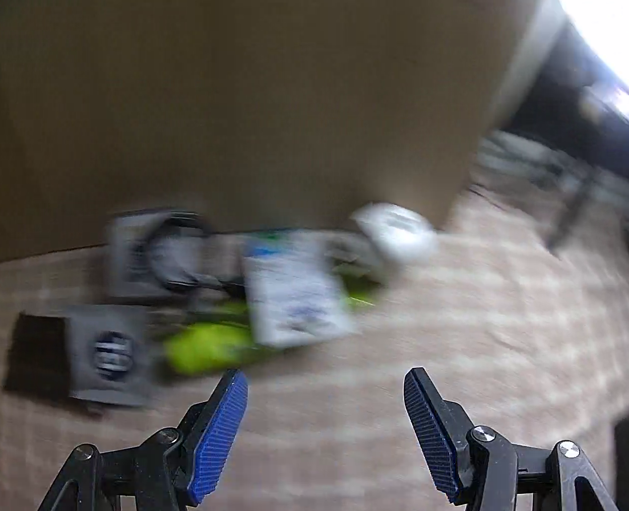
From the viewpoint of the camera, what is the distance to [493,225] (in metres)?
0.277

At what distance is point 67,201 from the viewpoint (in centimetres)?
20.3

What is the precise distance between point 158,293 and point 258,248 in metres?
0.081

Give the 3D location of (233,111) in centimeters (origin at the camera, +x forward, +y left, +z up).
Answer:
(18.1, 5.3, 9.4)

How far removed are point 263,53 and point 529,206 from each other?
0.324 metres

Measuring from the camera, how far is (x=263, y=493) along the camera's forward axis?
5.94 inches

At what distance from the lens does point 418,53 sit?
0.157m

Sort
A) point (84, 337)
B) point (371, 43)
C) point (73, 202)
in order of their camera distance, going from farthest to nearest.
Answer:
point (73, 202) > point (84, 337) > point (371, 43)

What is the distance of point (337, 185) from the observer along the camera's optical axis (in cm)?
23.8

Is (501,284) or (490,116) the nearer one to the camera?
(490,116)

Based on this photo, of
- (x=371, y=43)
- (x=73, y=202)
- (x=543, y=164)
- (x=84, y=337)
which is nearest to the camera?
(x=371, y=43)

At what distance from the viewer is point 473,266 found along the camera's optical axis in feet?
0.817

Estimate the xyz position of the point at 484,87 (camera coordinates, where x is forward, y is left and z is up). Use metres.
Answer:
(0.173, -0.117, 0.124)

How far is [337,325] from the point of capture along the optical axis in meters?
0.196

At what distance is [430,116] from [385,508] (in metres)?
0.270

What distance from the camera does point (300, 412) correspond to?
0.181 metres

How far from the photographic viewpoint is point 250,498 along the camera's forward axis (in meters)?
0.148

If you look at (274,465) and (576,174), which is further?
(576,174)

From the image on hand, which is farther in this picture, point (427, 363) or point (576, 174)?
point (576, 174)

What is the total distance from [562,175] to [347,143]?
0.388 metres

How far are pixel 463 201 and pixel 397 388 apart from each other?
201 mm

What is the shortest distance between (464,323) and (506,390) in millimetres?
66

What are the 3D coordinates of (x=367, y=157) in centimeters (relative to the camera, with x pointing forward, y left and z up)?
(22.0, -3.8, 7.3)
